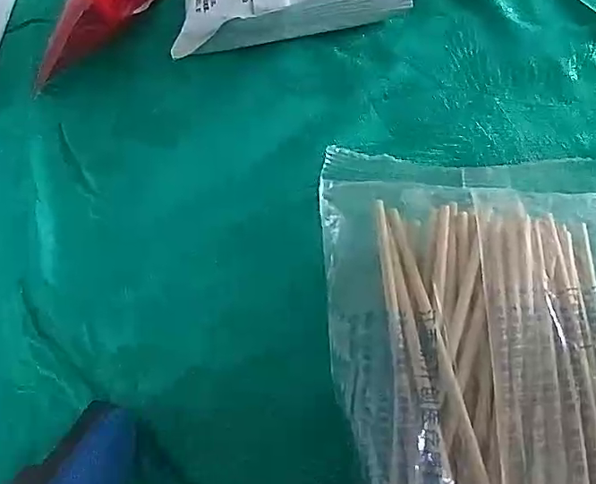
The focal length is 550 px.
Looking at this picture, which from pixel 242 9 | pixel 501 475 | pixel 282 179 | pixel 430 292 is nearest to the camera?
pixel 501 475

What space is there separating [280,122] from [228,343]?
2.99 inches

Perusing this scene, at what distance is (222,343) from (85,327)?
0.126 ft

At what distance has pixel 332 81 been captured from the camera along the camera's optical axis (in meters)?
0.181

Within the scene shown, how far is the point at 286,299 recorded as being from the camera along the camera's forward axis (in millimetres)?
134

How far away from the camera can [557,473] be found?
0.083m

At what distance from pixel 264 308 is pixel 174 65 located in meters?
0.111

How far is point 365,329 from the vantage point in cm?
10.5

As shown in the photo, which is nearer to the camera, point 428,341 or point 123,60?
point 428,341

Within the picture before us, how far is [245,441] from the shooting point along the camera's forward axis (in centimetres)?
11.4

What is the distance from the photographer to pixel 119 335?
5.22 inches

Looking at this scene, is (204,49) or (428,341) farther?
(204,49)

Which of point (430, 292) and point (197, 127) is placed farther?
point (197, 127)

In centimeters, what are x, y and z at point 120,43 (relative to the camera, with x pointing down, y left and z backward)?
(-8.3, 7.6, -21.3)

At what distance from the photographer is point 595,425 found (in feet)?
0.284

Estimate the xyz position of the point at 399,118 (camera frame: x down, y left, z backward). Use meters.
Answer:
(-0.039, -0.031, -0.167)

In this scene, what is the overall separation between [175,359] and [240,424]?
0.076ft

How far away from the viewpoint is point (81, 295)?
14.1cm

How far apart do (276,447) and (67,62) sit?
16.9 centimetres

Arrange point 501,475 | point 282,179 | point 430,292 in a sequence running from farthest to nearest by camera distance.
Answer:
point 282,179
point 430,292
point 501,475

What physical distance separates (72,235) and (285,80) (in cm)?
8.7

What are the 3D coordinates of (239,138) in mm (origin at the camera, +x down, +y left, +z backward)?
(-32, 19, -169)

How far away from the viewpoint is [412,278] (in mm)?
106
